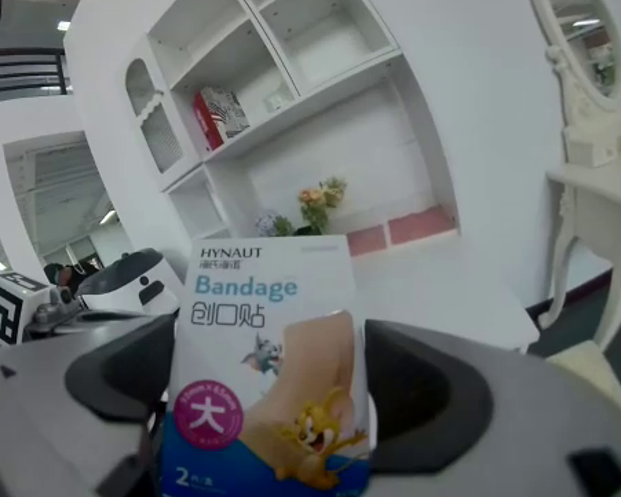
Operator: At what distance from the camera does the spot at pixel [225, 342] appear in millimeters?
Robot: 78 millimetres
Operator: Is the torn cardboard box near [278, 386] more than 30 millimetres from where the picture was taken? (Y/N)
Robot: Not visible
